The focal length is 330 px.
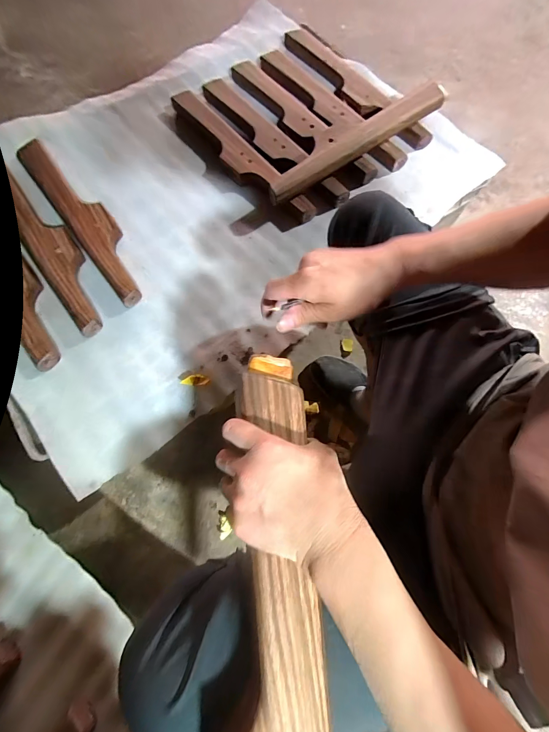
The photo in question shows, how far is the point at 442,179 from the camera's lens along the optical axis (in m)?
0.845

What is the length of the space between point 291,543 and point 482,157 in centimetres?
108.2

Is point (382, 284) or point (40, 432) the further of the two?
point (40, 432)

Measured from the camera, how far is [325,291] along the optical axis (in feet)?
1.003

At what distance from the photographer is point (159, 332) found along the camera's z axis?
694 millimetres

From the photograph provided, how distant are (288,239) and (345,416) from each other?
445 millimetres

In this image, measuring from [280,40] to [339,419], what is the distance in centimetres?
129.5

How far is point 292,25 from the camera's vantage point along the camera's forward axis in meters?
1.099

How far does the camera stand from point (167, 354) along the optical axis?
0.679 meters

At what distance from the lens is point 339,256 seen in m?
0.320

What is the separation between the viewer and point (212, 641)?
290 mm

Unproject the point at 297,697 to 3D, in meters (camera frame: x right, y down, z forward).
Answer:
(0.018, 0.259, 0.251)

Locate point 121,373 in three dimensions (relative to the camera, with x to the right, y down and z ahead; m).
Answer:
(-0.311, 0.016, 0.662)

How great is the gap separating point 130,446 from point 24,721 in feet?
1.337

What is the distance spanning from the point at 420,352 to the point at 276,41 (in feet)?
4.354

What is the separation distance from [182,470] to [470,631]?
621 mm

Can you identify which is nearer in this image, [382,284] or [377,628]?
[377,628]

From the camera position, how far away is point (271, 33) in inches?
44.18

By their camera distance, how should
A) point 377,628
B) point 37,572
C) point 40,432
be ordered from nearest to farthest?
point 377,628 → point 37,572 → point 40,432

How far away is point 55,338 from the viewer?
689mm

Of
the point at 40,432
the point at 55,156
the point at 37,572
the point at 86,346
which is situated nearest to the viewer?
the point at 37,572

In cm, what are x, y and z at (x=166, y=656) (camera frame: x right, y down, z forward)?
(-9.3, 25.0, 27.8)

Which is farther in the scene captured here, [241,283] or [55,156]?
[55,156]
